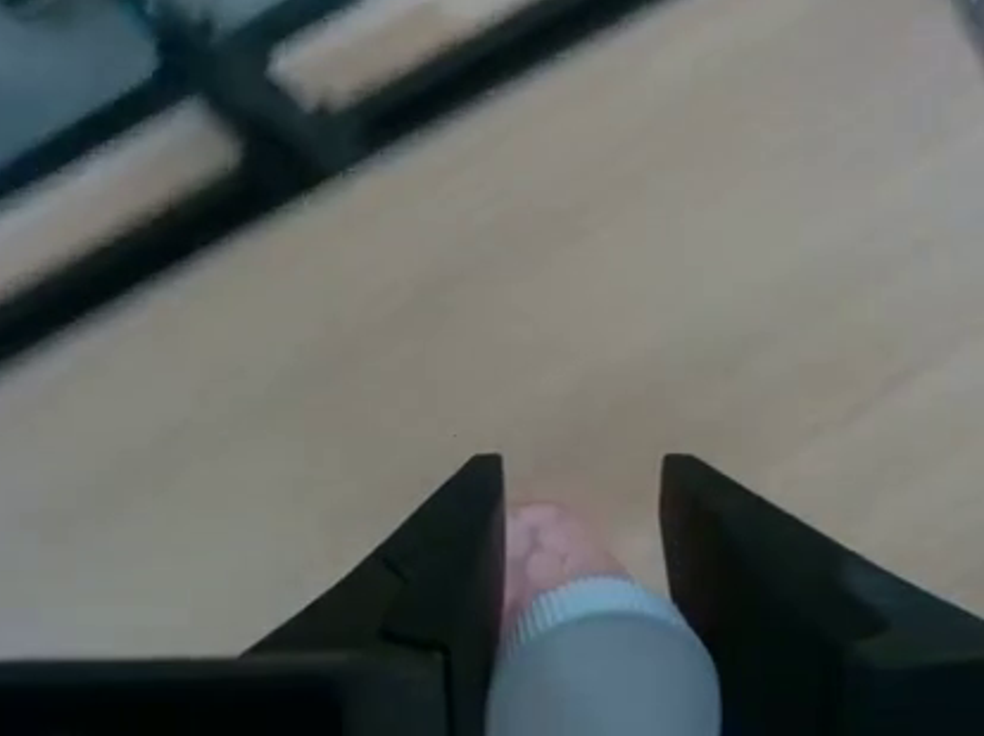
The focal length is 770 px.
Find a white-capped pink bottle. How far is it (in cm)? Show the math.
Pixel: (569, 632)
Edges: (497, 650), (707, 650)
Size in pixels = 707 - 497 = 210 px
Physical size ~ 2.1 cm
Depth = focal length * physical size / size in pixels = 770 * 2.1 / 210 = 7.7 cm
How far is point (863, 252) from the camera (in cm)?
15.6
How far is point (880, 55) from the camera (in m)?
0.155
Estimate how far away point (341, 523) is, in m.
0.155
